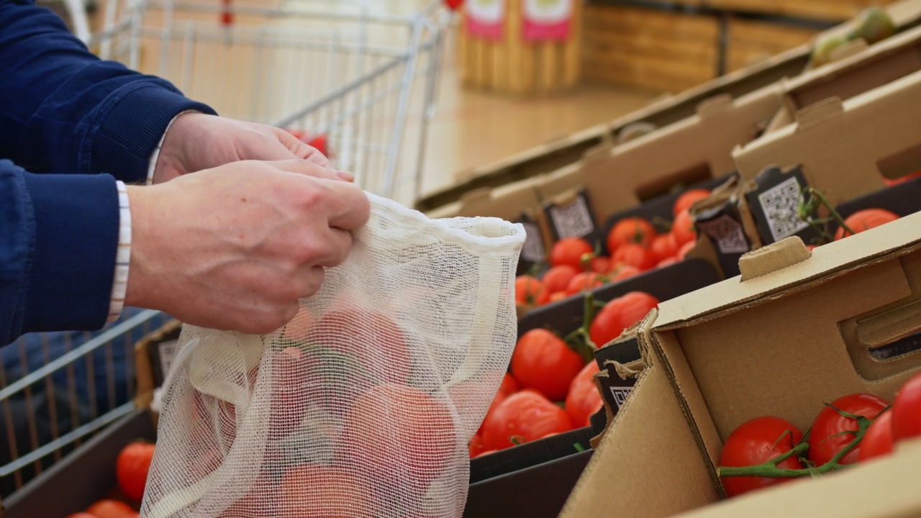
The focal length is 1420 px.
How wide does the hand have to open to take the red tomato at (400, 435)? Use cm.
7.3 centimeters
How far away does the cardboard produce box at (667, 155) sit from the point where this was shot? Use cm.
144.8 centimeters
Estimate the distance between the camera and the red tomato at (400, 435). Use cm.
91.4 centimeters
